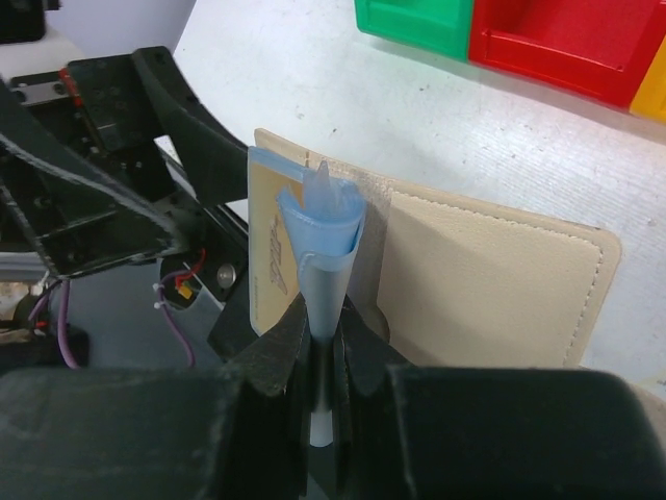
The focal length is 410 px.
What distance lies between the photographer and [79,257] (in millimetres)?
204

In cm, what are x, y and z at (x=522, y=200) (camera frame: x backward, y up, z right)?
(-32.1, 3.8, 15.1)

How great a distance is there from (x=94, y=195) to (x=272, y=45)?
379 mm

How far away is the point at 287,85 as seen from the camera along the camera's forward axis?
471mm

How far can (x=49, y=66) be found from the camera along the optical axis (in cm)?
22.3

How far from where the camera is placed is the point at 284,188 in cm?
14.0

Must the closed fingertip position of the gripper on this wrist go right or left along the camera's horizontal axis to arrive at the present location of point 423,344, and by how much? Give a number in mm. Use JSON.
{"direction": "right", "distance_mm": 38}

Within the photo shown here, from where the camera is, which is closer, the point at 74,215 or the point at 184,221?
the point at 74,215

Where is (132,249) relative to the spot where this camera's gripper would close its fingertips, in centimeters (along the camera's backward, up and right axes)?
(-3.8, 1.8, -8.8)

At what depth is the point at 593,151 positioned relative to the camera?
0.974ft

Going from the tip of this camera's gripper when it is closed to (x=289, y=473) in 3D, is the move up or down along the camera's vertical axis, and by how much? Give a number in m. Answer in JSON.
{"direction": "down", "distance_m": 0.018}

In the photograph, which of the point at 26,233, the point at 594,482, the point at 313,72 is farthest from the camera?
the point at 313,72

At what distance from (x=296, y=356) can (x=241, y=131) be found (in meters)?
0.465

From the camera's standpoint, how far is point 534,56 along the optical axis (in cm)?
28.5

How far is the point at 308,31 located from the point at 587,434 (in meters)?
0.505

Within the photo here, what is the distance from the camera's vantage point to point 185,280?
51.8 cm

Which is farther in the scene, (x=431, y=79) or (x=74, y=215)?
(x=431, y=79)

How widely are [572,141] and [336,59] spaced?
25.0 cm

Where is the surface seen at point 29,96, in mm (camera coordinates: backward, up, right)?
(-208, 78, -154)

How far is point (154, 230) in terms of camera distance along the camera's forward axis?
0.176 metres

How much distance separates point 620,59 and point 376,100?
205mm

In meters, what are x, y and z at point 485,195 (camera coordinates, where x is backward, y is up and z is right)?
(-0.337, 0.044, 0.127)

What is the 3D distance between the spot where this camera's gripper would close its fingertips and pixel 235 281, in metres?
0.348

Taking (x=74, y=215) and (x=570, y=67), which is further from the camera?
(x=570, y=67)

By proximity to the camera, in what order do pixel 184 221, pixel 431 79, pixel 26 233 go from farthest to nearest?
pixel 184 221
pixel 431 79
pixel 26 233

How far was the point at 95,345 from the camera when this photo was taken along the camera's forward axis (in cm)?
64.9

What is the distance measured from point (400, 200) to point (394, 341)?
0.062m
